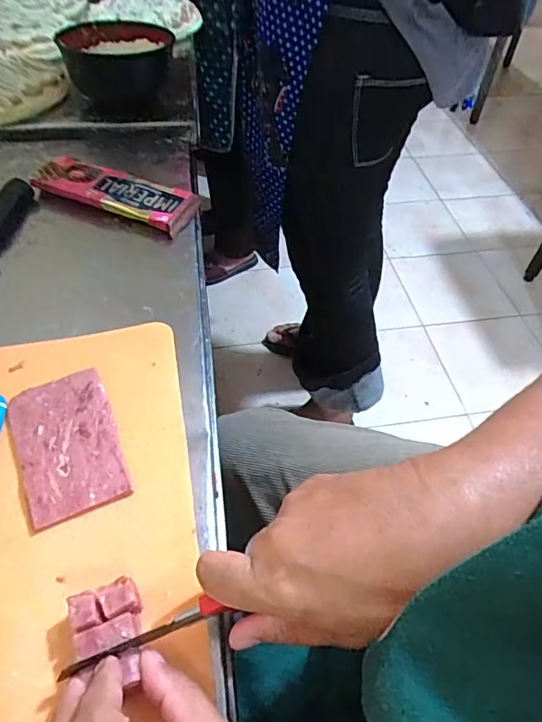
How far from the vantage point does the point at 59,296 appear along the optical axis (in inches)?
17.82

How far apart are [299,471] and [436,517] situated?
0.286 m

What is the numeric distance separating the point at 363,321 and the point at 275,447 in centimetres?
46.8

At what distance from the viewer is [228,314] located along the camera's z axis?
1355 millimetres

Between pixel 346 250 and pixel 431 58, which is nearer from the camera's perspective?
pixel 431 58

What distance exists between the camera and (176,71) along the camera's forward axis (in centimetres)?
62.3

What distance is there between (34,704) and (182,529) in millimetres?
110

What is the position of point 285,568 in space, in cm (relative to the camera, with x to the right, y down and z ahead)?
(0.7, 9.5, 23.0)

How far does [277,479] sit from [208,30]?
94.7 cm

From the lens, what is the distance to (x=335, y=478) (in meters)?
0.259

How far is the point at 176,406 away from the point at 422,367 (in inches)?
42.15

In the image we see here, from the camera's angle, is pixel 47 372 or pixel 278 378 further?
pixel 278 378

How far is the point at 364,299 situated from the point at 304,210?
0.226m

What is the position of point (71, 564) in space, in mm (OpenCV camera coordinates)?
(-118, 120, 296)

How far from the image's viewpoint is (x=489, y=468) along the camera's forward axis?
23.3cm

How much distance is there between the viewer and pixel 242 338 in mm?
1351

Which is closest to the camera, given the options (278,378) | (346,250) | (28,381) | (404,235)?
(28,381)

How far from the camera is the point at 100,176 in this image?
0.524 m

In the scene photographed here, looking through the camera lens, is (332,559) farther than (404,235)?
No

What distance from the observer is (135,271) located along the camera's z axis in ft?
1.550

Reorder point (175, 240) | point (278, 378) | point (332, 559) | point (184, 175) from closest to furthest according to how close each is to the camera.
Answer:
1. point (332, 559)
2. point (175, 240)
3. point (184, 175)
4. point (278, 378)

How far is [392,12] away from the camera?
0.517m

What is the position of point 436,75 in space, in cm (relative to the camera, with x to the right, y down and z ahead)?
(20.2, -34.8, 61.2)
